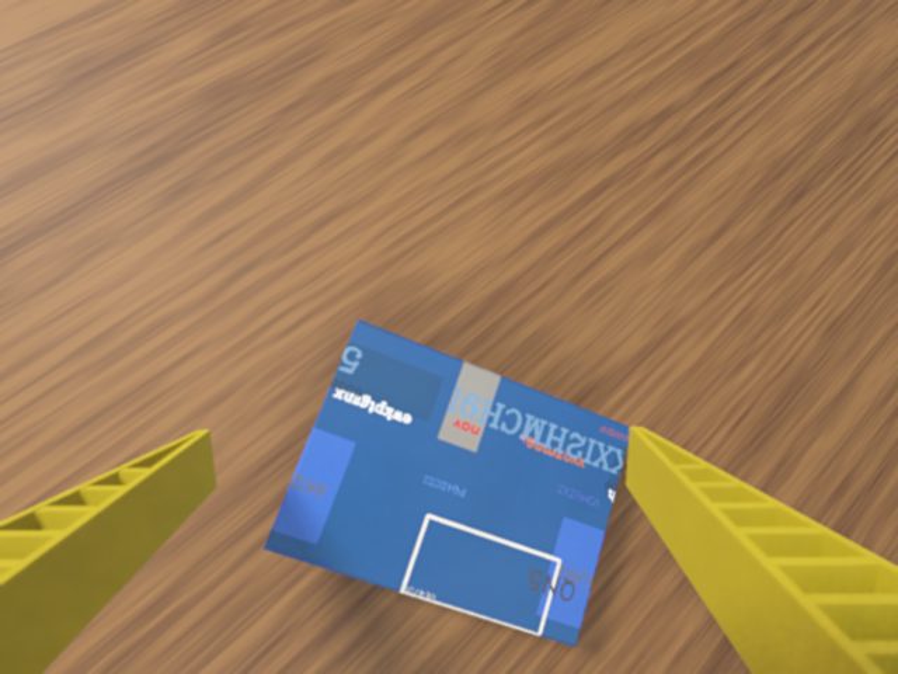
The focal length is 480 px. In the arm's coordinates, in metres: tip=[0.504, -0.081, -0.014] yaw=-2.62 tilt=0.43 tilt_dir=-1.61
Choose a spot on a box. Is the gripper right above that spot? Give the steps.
Box: at (453, 486)
Going straight down, the gripper lands at: (405, 449)
Error right in the image ~ 0.015 m
Error up in the image ~ -0.011 m
Image right, in the arm's axes = (cos(yaw), sin(yaw)) = (cos(-2.62), sin(-2.62)) = (-0.867, -0.498)
Image up, in the arm's axes = (-sin(yaw), cos(yaw)) = (0.498, -0.867)
Move = error right * image right + error up * image up = 0.015 * (-0.867, -0.498) + (-0.011) * (0.498, -0.867) = (-0.018, 0.002) m
Target = tip + move = (0.504, -0.081) + (-0.018, 0.002) = (0.486, -0.079) m
Length of the move = sqrt((-0.018)**2 + 0.002**2) = 0.018 m
Lined up (within 0.02 m)? 0.018 < 0.02, so yes
